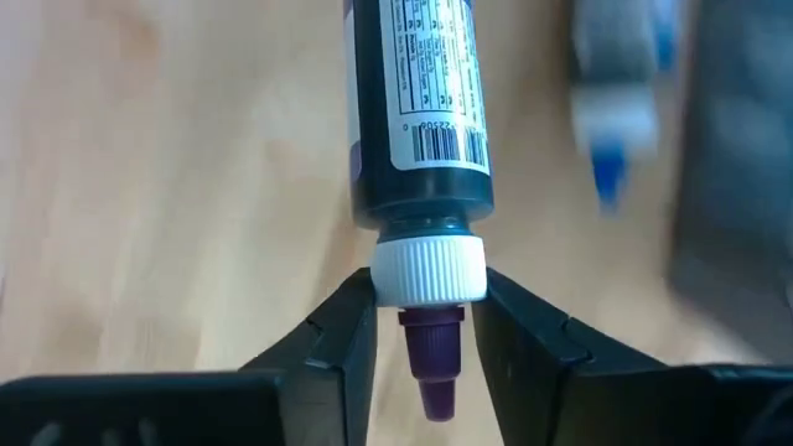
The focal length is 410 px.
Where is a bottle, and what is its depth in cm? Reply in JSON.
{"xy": [419, 159], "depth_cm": 8.3}
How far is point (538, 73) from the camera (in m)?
0.163
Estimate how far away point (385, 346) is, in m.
0.183
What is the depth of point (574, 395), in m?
0.062
